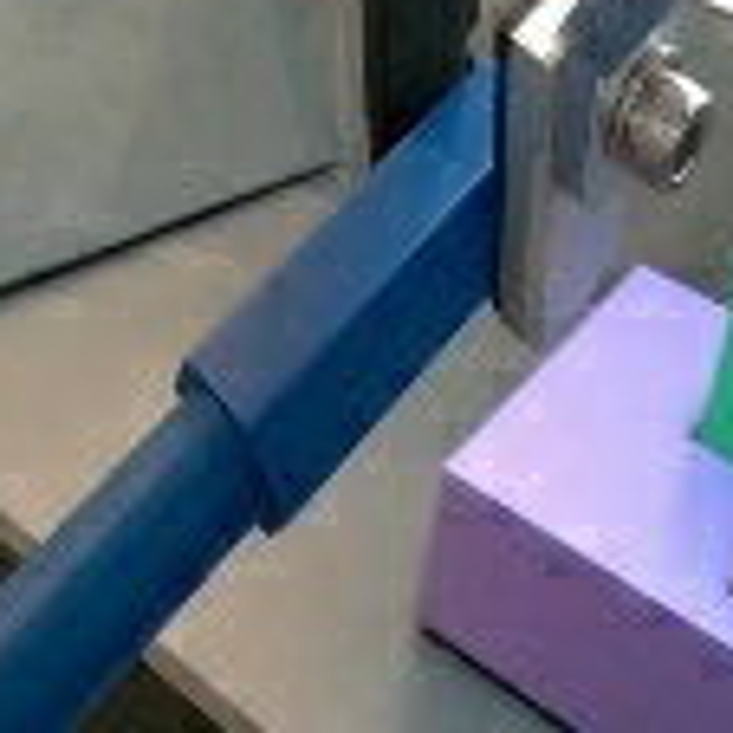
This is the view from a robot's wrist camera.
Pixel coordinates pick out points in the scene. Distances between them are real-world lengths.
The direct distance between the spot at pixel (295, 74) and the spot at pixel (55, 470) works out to 13.8 inches.
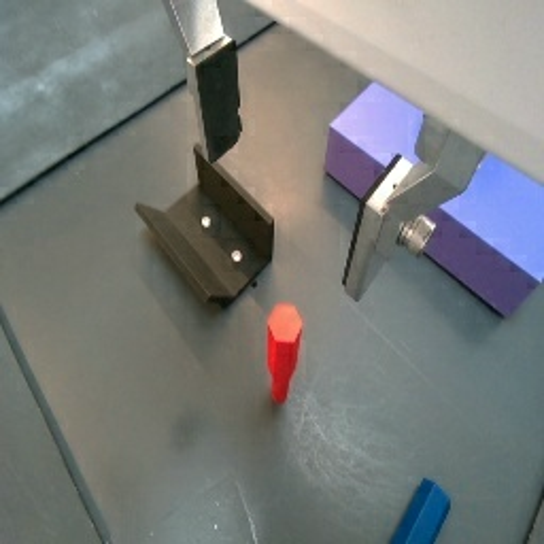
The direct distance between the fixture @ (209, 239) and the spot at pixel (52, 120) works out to 9.5 inches.
